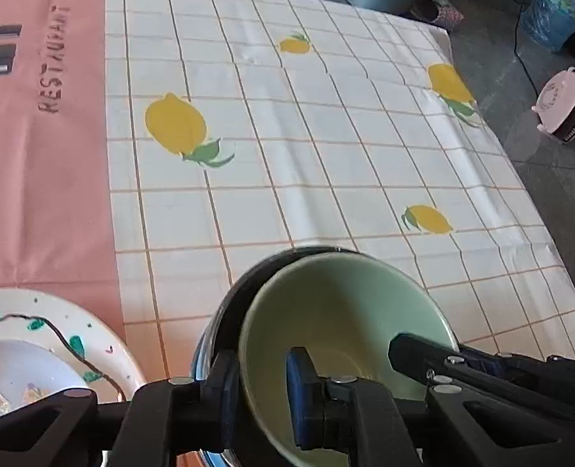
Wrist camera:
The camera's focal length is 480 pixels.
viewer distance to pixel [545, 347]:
14.0 in
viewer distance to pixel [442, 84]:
20.7 in
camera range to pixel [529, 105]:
61.2 in
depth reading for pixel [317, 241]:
13.1 in
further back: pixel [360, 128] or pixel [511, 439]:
Pixel [360, 128]
